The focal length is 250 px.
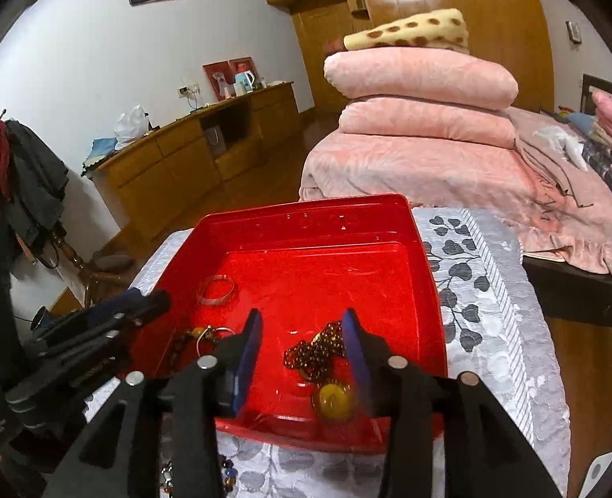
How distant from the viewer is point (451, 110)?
579 millimetres

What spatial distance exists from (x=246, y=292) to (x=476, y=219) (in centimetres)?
31.4

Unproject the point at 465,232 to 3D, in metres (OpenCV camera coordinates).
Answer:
(0.203, -0.022, 0.268)

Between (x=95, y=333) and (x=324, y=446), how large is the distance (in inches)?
6.18

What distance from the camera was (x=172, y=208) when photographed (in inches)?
58.47

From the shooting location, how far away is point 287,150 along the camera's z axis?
2220mm

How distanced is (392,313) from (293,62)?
12.639 feet

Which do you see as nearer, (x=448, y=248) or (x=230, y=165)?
(x=448, y=248)

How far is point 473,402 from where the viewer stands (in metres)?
0.053

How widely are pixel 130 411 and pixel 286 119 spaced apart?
8.851 ft

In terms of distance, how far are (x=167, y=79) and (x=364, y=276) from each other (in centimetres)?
232.2

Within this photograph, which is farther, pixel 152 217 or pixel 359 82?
pixel 152 217

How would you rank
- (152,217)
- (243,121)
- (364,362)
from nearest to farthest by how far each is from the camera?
(364,362)
(152,217)
(243,121)

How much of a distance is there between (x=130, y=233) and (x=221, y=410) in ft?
6.024

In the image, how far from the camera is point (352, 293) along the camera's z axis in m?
0.245

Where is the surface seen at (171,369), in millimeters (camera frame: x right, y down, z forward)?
(-136, 121, 204)

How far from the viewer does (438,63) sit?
0.496 metres

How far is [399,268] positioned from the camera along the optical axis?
25.5cm

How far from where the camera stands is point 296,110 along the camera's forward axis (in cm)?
245.8

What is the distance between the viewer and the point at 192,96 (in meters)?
1.792

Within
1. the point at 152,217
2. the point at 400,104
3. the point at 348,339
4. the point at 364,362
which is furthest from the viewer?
the point at 152,217

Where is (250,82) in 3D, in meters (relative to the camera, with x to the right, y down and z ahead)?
(-0.498, -1.525, 1.862)

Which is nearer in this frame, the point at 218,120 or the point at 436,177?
the point at 436,177
